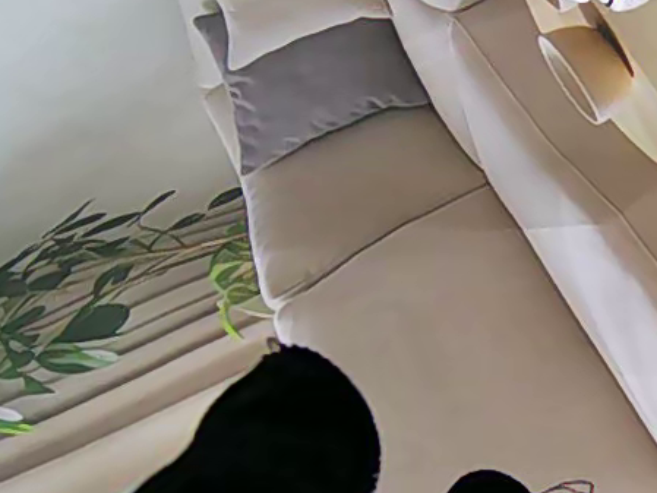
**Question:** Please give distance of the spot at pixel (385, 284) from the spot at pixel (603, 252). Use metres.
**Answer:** Approx. 0.171 m.

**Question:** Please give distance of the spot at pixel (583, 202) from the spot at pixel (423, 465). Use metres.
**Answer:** Approx. 0.233 m.

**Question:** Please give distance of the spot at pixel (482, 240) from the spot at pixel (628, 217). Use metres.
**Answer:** Approx. 0.119 m.

